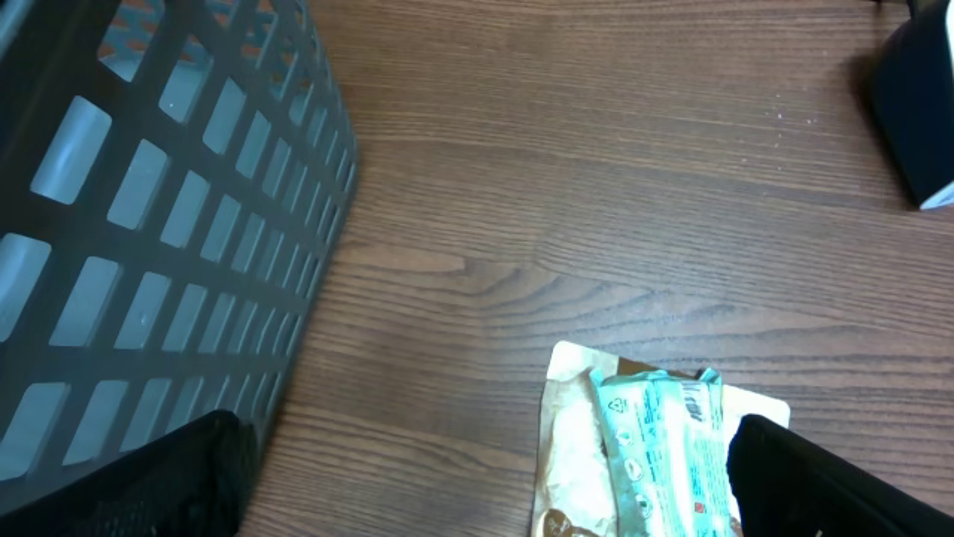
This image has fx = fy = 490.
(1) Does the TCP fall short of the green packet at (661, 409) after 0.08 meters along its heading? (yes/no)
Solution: yes
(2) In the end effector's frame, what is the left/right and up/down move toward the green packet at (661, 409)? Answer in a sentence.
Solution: It's 0.108 meters to the right and 0.127 meters down.
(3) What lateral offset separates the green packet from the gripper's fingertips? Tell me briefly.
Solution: 0.108 meters to the right, more or less.
